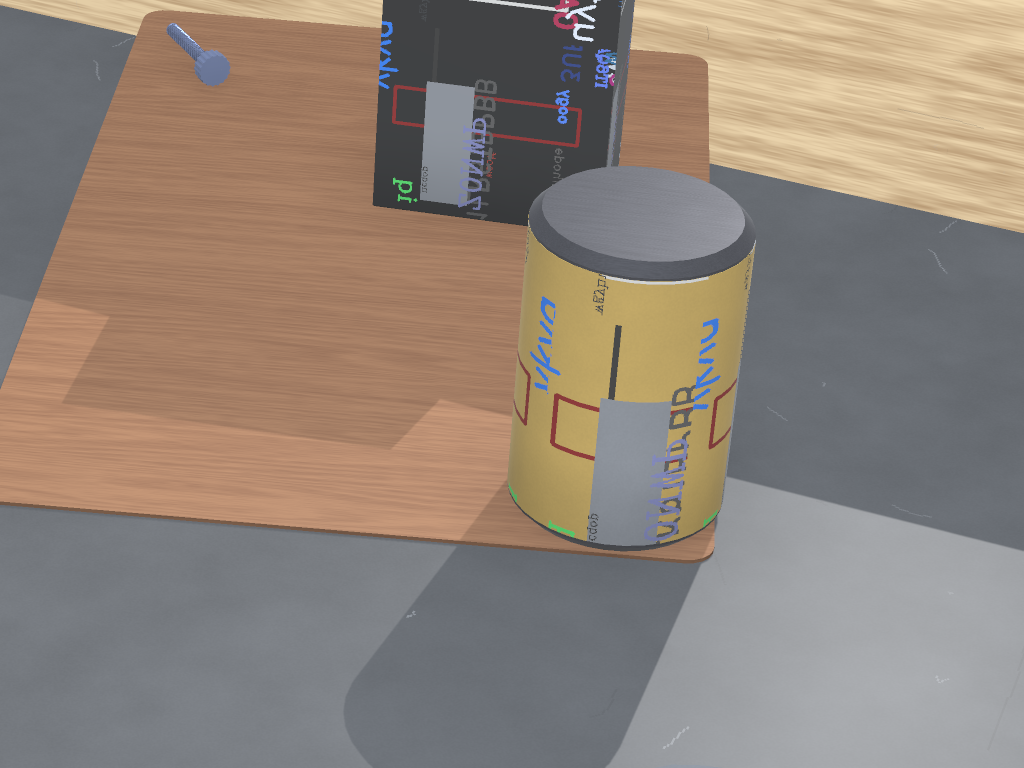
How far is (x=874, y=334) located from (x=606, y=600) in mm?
215

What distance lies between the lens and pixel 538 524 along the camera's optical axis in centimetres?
100.0

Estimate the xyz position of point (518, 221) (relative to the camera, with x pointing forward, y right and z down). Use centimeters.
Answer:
(118.9, 0.3, -6.5)

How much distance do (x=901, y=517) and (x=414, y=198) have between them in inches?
10.43

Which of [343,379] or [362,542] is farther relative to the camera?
[343,379]

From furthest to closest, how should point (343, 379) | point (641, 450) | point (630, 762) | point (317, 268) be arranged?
point (317, 268) → point (343, 379) → point (641, 450) → point (630, 762)

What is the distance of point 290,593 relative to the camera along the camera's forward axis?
96.5 centimetres

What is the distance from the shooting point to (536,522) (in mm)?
1000

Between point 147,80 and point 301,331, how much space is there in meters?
0.220

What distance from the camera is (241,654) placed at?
3.068 feet

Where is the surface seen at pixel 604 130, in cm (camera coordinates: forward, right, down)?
(116.3, 3.6, -9.8)

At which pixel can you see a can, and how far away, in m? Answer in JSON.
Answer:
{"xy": [629, 356], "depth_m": 0.953}

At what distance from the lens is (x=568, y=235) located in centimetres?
95.1

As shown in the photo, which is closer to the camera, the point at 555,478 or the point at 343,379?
the point at 555,478

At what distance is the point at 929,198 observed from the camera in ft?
5.192

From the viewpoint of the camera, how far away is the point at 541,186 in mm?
1179

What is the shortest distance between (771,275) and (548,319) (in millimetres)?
229

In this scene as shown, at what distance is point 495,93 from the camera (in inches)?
45.74
